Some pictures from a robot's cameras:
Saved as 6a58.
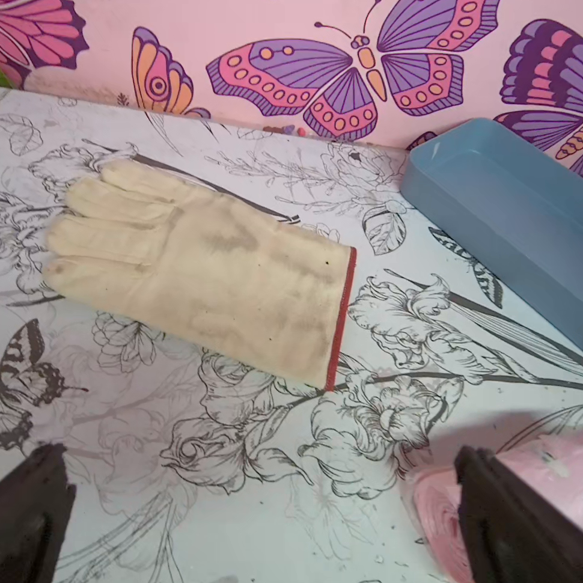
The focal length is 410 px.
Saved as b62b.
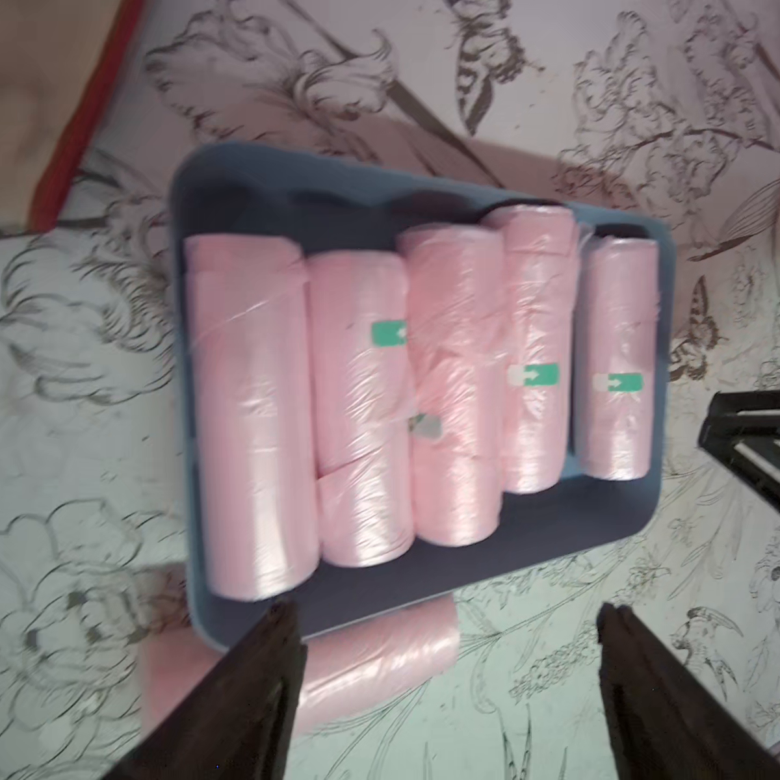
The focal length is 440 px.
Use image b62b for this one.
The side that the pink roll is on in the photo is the left.
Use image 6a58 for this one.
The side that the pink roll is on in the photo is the right.
